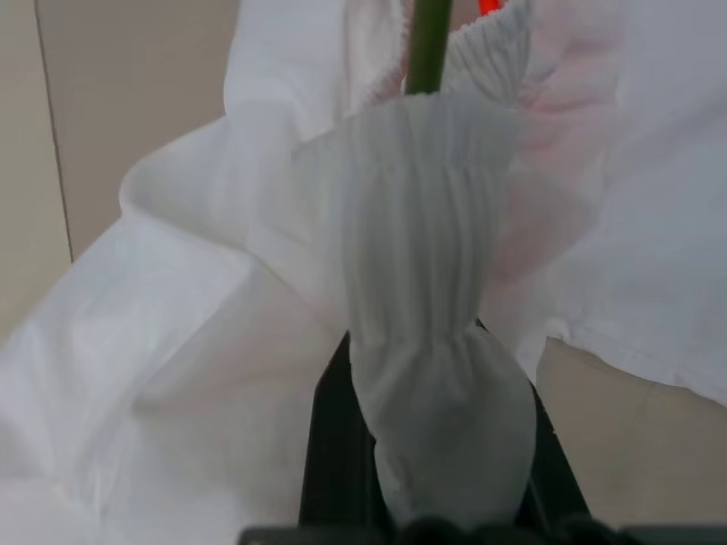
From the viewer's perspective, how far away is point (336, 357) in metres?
0.071

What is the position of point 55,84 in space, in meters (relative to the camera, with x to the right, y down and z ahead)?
(-0.159, -0.096, 0.228)

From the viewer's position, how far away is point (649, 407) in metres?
0.161

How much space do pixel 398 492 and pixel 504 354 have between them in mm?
23

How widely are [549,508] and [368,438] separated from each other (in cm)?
2.4

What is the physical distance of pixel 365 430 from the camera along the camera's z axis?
6.0cm

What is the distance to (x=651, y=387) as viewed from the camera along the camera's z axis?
160 mm

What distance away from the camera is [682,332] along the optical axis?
0.154m

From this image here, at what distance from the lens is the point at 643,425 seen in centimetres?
16.2

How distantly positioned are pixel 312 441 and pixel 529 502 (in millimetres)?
29

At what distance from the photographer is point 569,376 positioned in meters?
0.151

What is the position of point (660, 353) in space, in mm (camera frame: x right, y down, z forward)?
(102, 29, 155)

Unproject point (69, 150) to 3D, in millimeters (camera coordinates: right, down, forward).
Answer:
(-148, -61, 224)

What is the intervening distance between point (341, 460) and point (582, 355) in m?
0.115

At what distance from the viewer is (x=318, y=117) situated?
12.6 centimetres

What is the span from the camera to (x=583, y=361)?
0.482 feet
